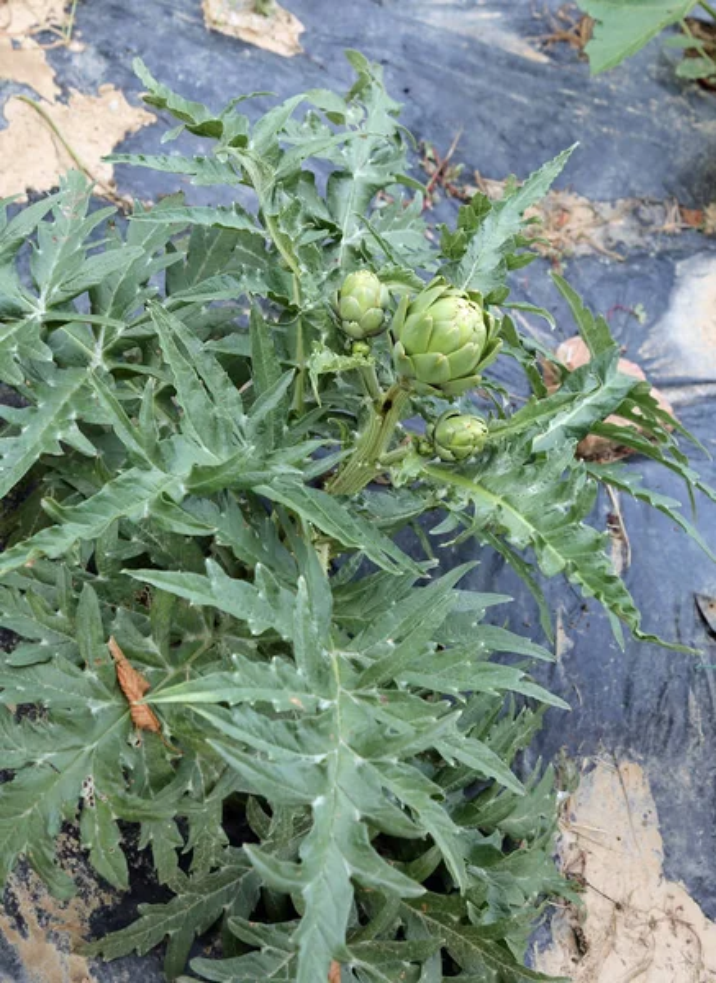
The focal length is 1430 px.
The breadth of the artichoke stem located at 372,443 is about 2.0 cm.
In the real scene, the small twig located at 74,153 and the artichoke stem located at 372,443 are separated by 56.0 cm, point to point.
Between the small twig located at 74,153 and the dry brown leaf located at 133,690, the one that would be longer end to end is the small twig.
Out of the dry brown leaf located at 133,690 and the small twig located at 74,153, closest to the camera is the dry brown leaf.
